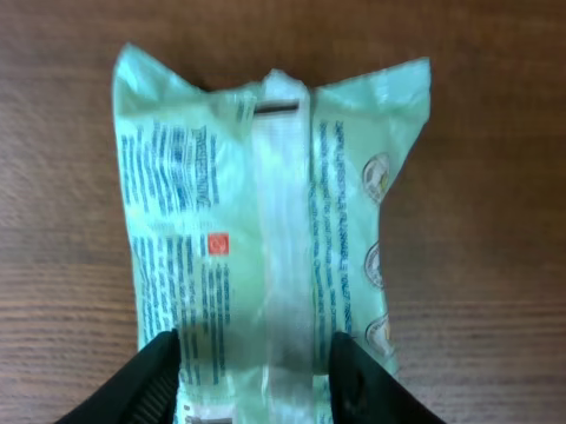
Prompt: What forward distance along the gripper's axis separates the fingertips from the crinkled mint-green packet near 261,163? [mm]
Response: 18 millimetres

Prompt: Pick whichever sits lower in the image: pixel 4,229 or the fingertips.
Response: the fingertips

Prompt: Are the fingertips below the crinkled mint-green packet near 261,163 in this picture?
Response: yes

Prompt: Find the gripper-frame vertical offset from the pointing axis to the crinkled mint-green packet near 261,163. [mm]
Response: up by 43 millimetres

